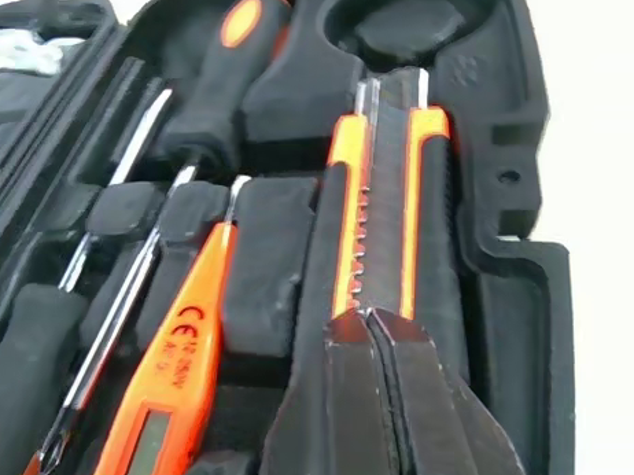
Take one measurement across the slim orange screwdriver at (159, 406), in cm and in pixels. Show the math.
Actual size ≈ 1.7 cm
Opposite edges: (126, 394), (205, 425)
Size in pixels = √((205 − 126)² + (425 − 394)²) = 85 px
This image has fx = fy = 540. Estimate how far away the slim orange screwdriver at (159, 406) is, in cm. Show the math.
Depth = focal length × actual size ÷ size in pixels = 540 × 1.7 ÷ 85 = 10.8 cm
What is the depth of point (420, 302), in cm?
10.2
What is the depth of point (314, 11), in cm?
17.6
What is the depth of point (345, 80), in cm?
15.3
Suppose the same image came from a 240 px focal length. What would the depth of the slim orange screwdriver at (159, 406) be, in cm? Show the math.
Depth = focal length × actual size ÷ size in pixels = 240 × 1.7 ÷ 85 = 4.8 cm
